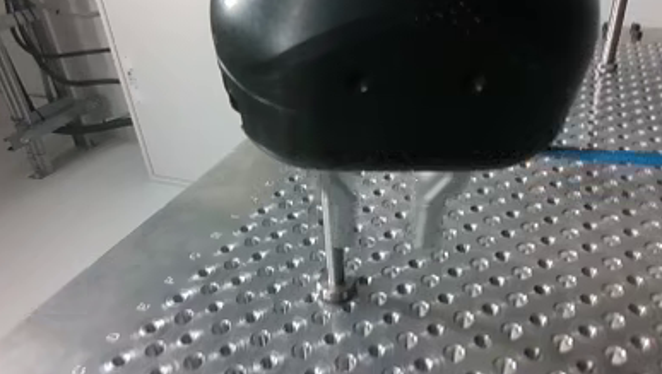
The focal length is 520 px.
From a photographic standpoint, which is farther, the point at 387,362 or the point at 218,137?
the point at 218,137

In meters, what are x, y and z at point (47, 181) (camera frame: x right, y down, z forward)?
(-0.977, -0.016, 1.828)

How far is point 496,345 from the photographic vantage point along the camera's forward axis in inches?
8.39

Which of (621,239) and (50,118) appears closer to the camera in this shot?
(621,239)

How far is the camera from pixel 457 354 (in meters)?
0.210

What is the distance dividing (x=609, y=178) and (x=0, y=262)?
1.596 m

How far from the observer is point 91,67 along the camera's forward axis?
6.276ft

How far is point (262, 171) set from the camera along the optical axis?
14.05 inches

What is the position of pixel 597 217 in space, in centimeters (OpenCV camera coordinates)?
(14.8, 1.7, 28.4)

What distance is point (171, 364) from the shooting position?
217mm

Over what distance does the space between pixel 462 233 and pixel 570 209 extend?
0.067m

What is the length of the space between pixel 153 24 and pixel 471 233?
1.364 m

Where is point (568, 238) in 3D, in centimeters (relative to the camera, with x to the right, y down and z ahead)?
(12.8, 2.8, 27.7)

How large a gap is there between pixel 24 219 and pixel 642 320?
5.845 ft

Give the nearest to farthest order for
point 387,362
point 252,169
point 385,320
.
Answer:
point 387,362 < point 385,320 < point 252,169

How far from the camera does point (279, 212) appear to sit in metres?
0.311

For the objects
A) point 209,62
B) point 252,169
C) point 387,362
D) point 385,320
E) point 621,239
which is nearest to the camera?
point 387,362

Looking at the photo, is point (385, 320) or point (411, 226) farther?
point (411, 226)

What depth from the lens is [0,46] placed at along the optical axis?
167.7 cm

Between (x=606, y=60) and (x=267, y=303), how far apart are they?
0.402 metres

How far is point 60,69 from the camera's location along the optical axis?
189.2 cm

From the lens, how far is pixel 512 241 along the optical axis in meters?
0.271

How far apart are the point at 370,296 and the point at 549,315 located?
8.0 centimetres
